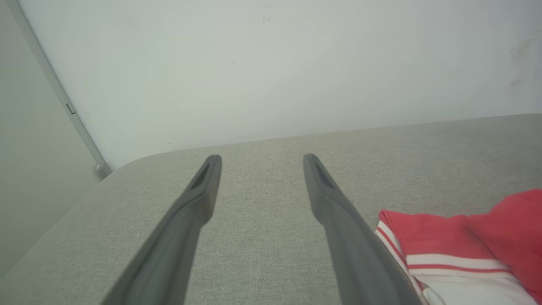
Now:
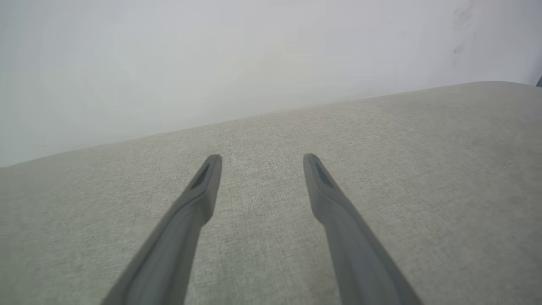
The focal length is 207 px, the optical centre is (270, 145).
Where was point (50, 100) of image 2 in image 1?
[183, 112]
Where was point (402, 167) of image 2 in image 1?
[430, 171]
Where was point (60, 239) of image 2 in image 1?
[230, 187]
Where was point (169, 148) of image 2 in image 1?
[272, 148]
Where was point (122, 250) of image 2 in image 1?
[266, 194]
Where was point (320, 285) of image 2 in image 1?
[371, 216]
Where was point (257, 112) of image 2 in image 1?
[323, 129]
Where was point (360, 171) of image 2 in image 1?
[401, 170]
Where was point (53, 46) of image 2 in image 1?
[192, 78]
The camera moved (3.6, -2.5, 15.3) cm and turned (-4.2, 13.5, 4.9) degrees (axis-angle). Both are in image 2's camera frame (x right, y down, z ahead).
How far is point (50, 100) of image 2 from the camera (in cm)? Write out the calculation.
Match in image 1: (183, 112)
Lens distortion: too large to triangulate
Depth ~ 42.4 cm
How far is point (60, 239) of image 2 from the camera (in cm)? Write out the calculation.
Match in image 1: (230, 187)
Lens distortion: too large to triangulate
Depth ~ 15.8 cm
